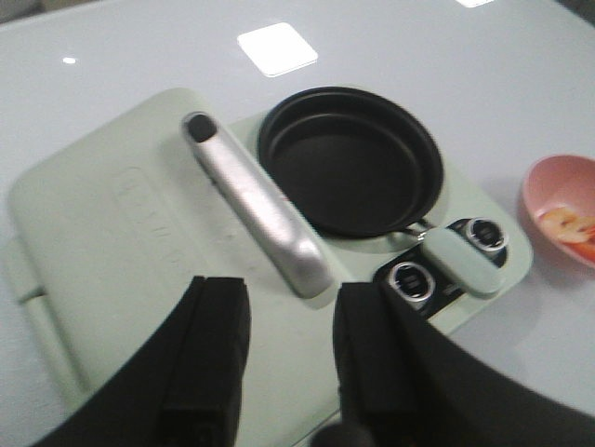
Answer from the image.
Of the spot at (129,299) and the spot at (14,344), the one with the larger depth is the spot at (14,344).
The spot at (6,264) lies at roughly 31.2 centimeters from the camera.
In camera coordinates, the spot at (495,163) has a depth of 52.8 centimeters.
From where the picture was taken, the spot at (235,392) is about 8.1 centimeters away.
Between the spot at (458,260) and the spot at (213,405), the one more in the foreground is the spot at (213,405).
